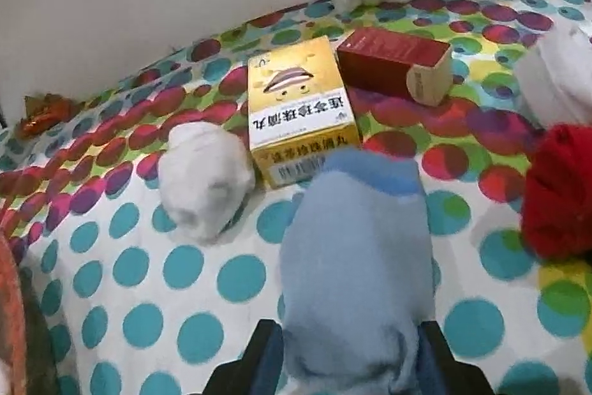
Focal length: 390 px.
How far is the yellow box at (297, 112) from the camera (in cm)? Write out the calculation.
Actual size: about 5.1 cm
Edges: (248, 127), (348, 97)
Apparent size = sqrt((348 - 248)^2 + (127 - 97)^2) = 104 px
Depth = focal length * actual size / apparent size = 390 * 5.1 / 104 = 19.1 cm
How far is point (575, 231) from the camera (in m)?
0.131
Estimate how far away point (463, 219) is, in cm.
17.0
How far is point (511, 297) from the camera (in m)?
0.147
